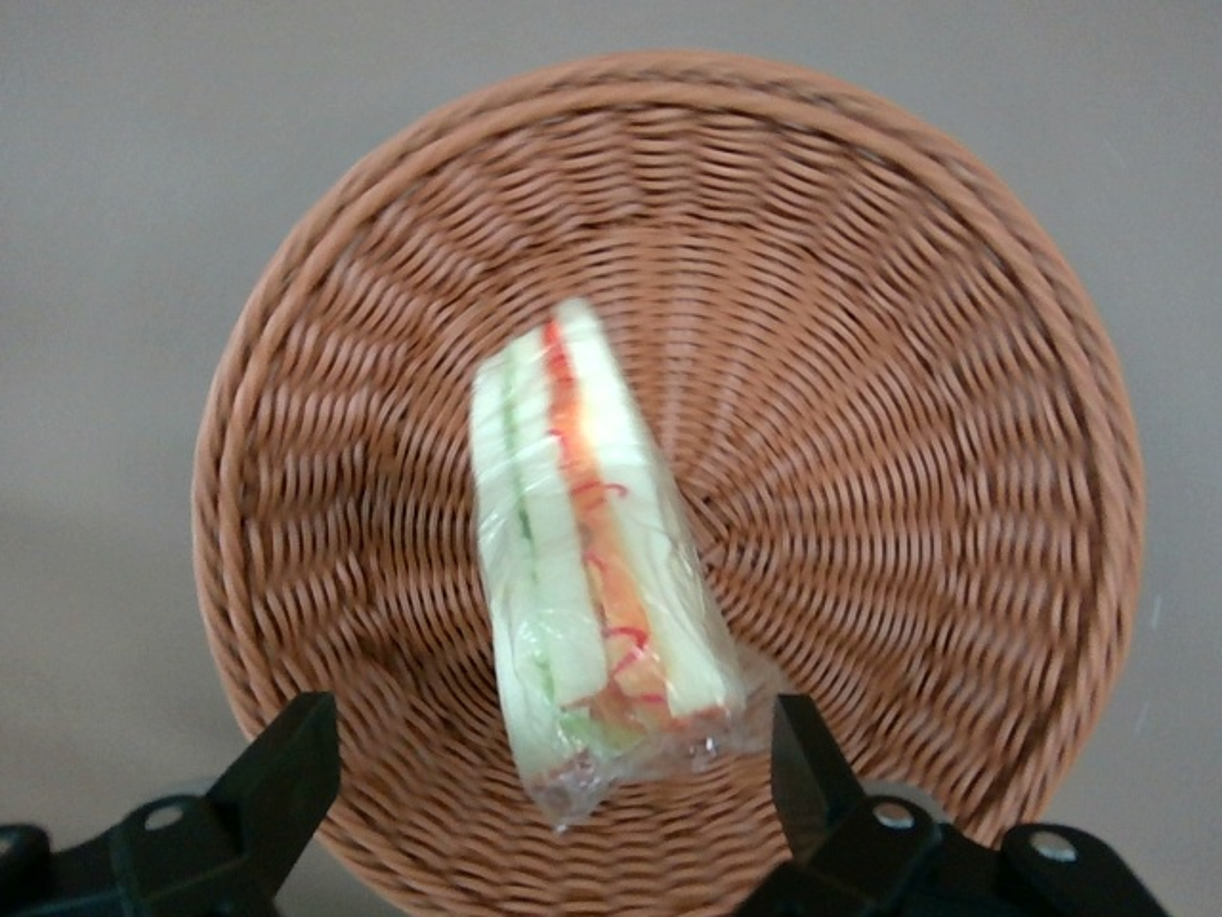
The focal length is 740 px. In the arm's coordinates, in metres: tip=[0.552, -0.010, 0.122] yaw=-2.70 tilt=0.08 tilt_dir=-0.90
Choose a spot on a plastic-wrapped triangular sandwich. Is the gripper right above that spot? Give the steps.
Plastic-wrapped triangular sandwich: pixel (581, 572)
Spot straight below the gripper: (561, 705)
Gap right in the image ≈ 0.004 m
Gap up in the image ≈ 0.028 m
Image right, in the arm's axes = (cos(yaw), sin(yaw)) = (cos(-2.70), sin(-2.70)) = (-0.904, -0.427)
Image up, in the arm's axes = (-sin(yaw), cos(yaw)) = (0.427, -0.904)
Move = gap right × image right + gap up × image up = 0.004 × (-0.904, -0.427) + 0.028 × (0.427, -0.904) = (0.008, -0.027) m
Goal = tip + move = (0.552, -0.010) + (0.008, -0.027) = (0.560, -0.037) m
Distance to move = √(0.008² + (-0.027)²) = 0.028 m
Lined up (within 0.02 m)? 0.028 ≥ 0.02, so no
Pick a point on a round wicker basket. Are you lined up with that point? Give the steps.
Round wicker basket: pixel (917, 383)
Spot straight below the gripper: (561, 705)
Gap right in the image ≈ 0.116 m
Gap up in the image ≈ 0.072 m
Image right, in the arm's axes = (cos(yaw), sin(yaw)) = (cos(-2.70), sin(-2.70)) = (-0.904, -0.427)
Image up, in the arm's axes = (-sin(yaw), cos(yaw)) = (0.427, -0.904)
Move = gap right × image right + gap up × image up = 0.116 × (-0.904, -0.427) + 0.072 × (0.427, -0.904) = (-0.074, -0.115) m
Goal = tip + move = (0.552, -0.010) + (-0.074, -0.115) = (0.478, -0.125) m
Distance to move = √((-0.074)² + (-0.115)²) = 0.137 m
Lined up (within 0.02 m)? 0.137 ≥ 0.02, so no
